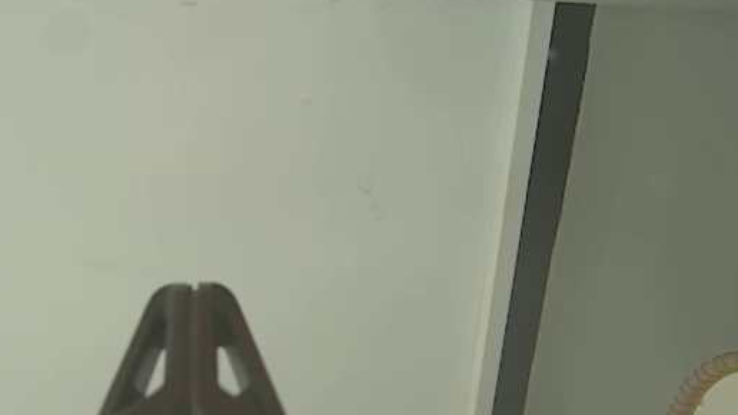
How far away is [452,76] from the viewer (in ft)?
2.29

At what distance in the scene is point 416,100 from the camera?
69.3 centimetres

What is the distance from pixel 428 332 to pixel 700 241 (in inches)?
10.76

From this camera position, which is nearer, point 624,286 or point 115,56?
point 115,56

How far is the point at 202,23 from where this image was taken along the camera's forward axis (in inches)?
23.77

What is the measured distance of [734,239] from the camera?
60.3cm

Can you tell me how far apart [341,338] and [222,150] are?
245 millimetres

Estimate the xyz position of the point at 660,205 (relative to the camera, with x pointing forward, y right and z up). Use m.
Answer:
(0.666, 0.245, 0.003)

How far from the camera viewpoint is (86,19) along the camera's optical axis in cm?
57.0

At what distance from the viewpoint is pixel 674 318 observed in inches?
25.95

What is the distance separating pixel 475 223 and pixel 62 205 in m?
0.41

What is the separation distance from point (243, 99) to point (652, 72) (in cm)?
34.7

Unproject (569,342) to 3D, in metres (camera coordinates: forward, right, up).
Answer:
(0.785, 0.208, -0.139)

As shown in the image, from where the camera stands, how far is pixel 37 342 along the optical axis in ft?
2.11

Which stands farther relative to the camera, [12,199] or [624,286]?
[624,286]

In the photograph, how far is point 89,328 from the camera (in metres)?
0.66

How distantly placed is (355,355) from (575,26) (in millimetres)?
381

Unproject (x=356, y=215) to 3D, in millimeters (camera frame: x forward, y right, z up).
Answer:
(712, -11, -3)

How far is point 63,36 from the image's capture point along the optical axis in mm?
567

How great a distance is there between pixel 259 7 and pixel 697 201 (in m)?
0.39
